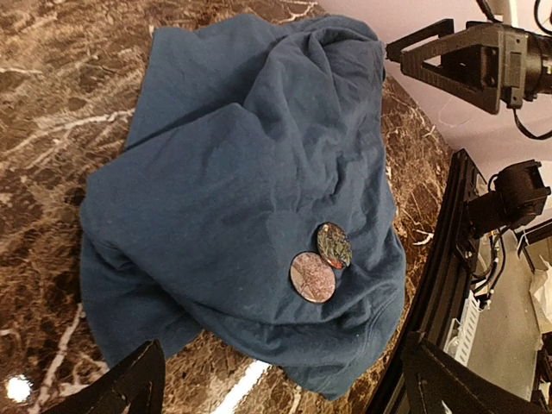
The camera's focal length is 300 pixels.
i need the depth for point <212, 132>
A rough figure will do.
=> Around 19 cm.
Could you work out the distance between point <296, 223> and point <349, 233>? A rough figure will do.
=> Looks like 7 cm.
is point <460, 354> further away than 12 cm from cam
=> Yes
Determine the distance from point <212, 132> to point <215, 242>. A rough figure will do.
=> My estimate is 7 cm.
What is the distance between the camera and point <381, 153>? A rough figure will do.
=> Its depth is about 35 cm.
